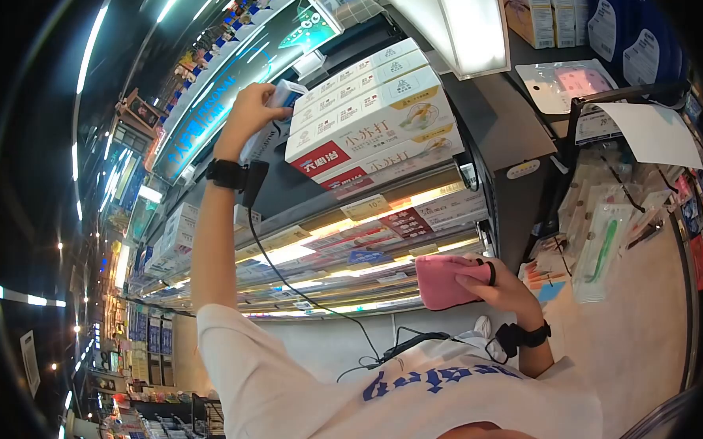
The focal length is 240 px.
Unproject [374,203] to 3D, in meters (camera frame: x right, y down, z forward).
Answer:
(0.032, -0.022, 0.340)

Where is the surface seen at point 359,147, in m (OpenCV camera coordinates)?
(0.009, -0.079, 0.261)

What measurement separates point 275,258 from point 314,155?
1.399 ft

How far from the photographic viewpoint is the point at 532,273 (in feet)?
1.938

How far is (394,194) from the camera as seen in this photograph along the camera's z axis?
1.081 feet

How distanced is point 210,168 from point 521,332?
52.1 cm

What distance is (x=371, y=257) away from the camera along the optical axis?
1.846 feet

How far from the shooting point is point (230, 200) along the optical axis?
0.992 feet

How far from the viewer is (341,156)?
27.3 cm

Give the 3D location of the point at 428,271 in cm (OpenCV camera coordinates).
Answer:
(11.4, 7.6, 33.9)

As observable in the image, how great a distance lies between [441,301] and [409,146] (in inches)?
9.69

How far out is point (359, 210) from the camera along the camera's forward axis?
35.7cm

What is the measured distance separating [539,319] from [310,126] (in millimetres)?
434

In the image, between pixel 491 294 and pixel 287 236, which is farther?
pixel 287 236

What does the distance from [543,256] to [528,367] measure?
30.1 centimetres

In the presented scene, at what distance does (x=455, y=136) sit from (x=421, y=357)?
1.298 ft

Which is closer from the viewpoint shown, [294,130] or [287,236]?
[294,130]

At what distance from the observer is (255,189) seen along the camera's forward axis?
0.340 m

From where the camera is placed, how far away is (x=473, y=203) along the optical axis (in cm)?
39.8

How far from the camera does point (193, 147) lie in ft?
2.390
